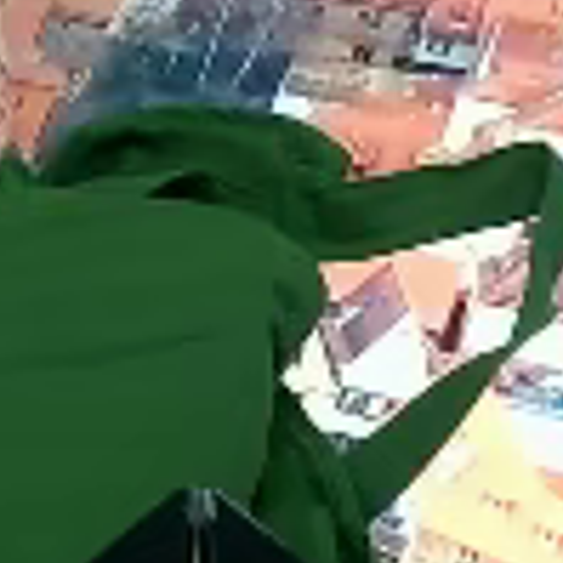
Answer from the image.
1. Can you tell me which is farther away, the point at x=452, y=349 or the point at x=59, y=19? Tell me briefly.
The point at x=59, y=19, I'd say.
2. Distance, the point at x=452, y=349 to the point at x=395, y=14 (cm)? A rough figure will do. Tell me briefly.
Around 16 cm, point to point.
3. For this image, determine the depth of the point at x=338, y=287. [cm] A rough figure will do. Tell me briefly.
The depth is 51 cm.
